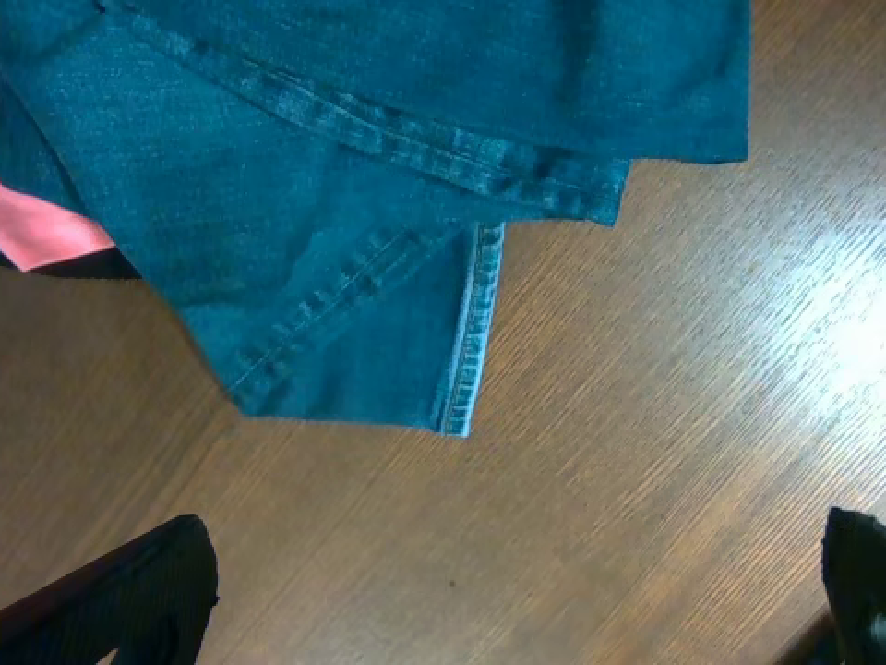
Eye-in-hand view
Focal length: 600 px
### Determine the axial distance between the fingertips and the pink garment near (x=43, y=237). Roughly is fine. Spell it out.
One hundred fifty-eight millimetres.

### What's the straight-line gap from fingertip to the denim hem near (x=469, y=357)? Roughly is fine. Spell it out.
One hundred ninety-two millimetres.

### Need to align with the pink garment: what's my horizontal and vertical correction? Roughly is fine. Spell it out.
Left: one hundred eighty-three millimetres / up: six millimetres.

